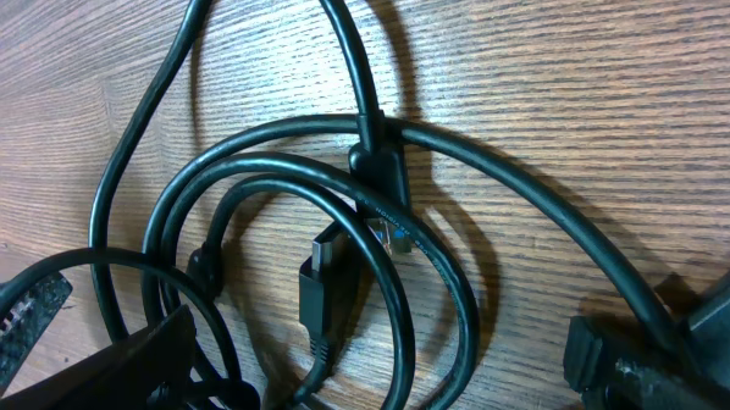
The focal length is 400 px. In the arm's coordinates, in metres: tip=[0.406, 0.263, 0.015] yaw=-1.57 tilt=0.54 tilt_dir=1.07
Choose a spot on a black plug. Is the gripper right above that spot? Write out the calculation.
Black plug: pixel (325, 291)
Spot straight below the gripper: (413, 307)
Offset right in the image ~ -0.025 m
Offset up in the image ~ 0.002 m
Image right, in the arm's axes = (cos(yaw), sin(yaw)) = (cos(-1.57), sin(-1.57)) = (0.001, -1.000)
Image up, in the arm's axes = (-sin(yaw), cos(yaw)) = (1.000, 0.001)
Move = offset right * image right + offset up * image up = -0.025 * (0.001, -1.000) + 0.002 * (1.000, 0.001) = (0.002, 0.025) m
Target = tip + move = (0.406, 0.263) + (0.002, 0.025) = (0.408, 0.288) m
Length of the move = sqrt(0.002**2 + 0.025**2) = 0.025 m
Lined up (within 0.02 m)? 0.025 >= 0.02, so no
